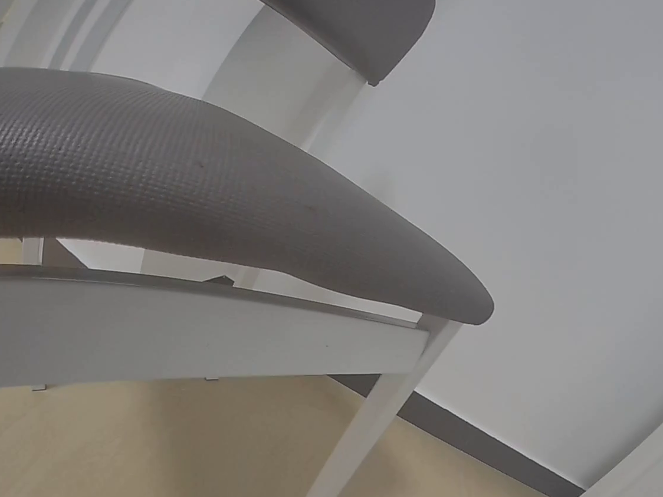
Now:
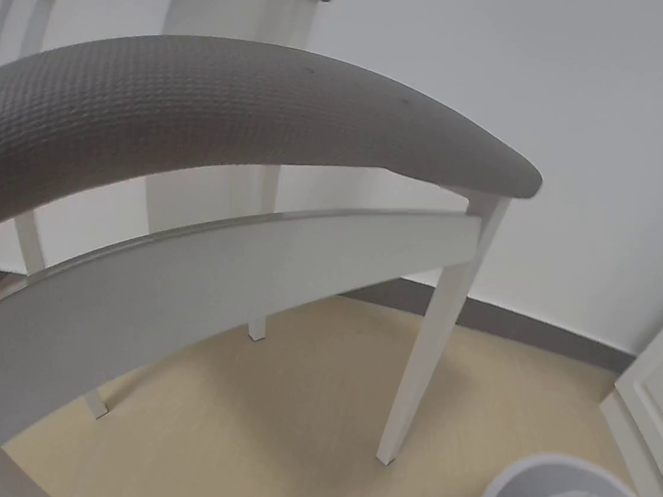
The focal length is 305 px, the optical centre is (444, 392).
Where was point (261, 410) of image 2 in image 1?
[184, 450]
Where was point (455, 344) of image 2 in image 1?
[400, 440]
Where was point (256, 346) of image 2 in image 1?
[205, 385]
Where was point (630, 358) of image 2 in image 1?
[577, 491]
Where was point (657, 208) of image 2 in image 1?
[626, 352]
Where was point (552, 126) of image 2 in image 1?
[543, 259]
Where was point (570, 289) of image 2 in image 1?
[528, 414]
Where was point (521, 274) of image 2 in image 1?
[484, 390]
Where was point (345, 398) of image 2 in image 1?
[272, 466]
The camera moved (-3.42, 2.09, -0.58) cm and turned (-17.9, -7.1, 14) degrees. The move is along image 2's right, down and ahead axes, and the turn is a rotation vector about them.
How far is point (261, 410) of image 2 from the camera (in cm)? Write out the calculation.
Match in image 1: (184, 450)
Lens distortion: too large to triangulate
Depth ≈ 46.0 cm
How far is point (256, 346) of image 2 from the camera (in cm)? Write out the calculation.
Match in image 1: (205, 385)
Lens distortion: too large to triangulate
Depth ≈ 54.6 cm
